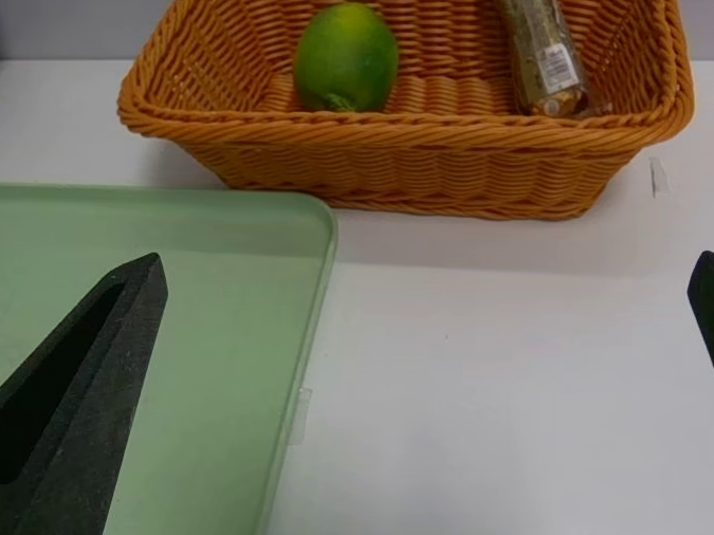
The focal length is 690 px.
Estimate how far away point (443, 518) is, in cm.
29.6
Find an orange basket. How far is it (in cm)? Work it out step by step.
Position in the image: (452, 155)
Edges: (122, 86), (689, 77)
Apparent size = √((689 - 122)² + (86 - 77)²) = 567 px
True size ≈ 29.4 cm
Distance from the camera = focal length × true size / apparent size = 690 × 29.4 / 567 = 35.8 cm
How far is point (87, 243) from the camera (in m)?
0.427
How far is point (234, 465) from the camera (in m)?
0.321
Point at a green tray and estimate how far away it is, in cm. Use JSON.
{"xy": [29, 243], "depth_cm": 43.2}
